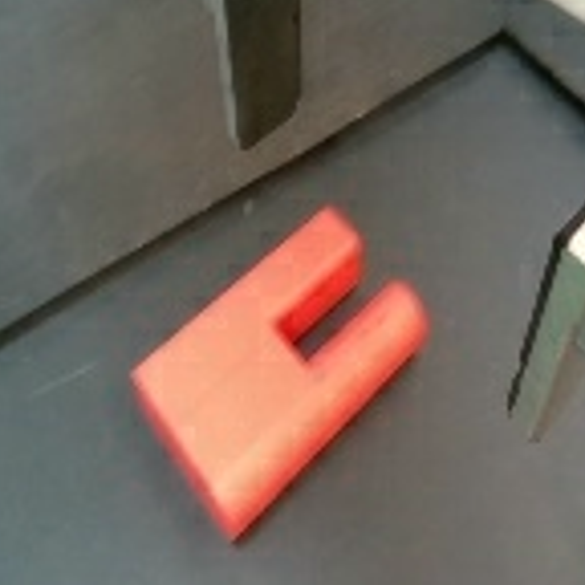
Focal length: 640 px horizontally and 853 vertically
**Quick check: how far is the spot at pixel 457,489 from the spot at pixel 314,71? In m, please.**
Looks like 0.173 m.

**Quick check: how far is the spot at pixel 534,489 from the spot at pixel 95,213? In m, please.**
Looks like 0.205 m.

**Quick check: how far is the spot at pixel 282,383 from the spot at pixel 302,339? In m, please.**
Looks like 0.041 m.

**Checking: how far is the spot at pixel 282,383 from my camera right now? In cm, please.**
It's about 23.9 cm away.

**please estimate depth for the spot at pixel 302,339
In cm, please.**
It's about 27.7 cm away.

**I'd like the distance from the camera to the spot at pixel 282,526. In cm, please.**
Close to 23.6 cm.

